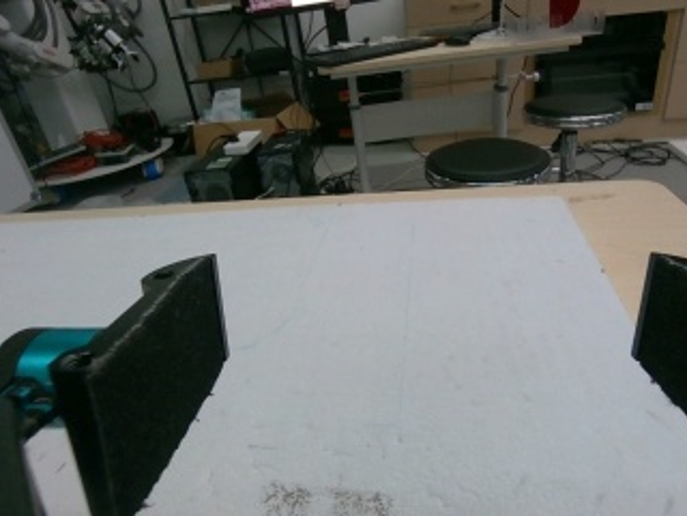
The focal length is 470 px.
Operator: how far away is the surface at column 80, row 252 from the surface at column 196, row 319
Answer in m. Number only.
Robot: 0.39
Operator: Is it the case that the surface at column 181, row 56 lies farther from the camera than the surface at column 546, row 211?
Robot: yes
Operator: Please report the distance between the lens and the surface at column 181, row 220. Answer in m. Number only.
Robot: 0.45
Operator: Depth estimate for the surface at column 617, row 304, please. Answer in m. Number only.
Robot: 0.26
